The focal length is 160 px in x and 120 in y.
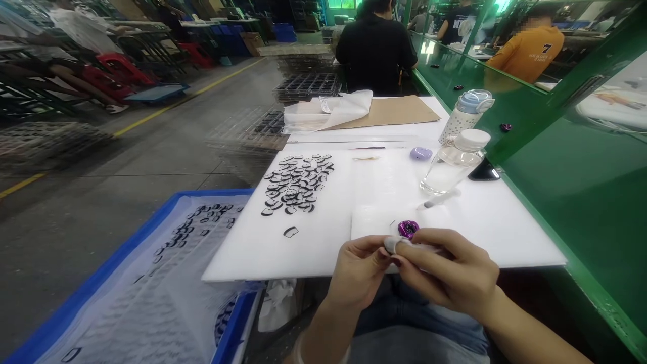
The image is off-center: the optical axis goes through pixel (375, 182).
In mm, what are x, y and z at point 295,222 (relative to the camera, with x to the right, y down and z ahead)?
(-153, 102, 306)

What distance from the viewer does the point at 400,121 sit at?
1.972 feet

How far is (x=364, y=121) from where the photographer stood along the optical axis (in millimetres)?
600

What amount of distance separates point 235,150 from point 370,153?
836 millimetres

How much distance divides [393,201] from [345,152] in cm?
23.8

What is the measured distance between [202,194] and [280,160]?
0.415 meters

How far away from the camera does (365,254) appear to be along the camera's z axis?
0.193 m

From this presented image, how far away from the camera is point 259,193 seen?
35.1 centimetres

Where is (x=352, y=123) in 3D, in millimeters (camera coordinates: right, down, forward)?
(-85, -284, 585)

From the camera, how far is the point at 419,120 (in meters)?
0.608

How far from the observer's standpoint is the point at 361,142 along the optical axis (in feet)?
1.652

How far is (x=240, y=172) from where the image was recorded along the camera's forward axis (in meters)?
0.960

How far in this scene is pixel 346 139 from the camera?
1.705 feet

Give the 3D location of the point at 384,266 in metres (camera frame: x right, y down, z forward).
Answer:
(0.009, 0.122, 0.175)

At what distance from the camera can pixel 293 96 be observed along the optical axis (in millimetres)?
1070
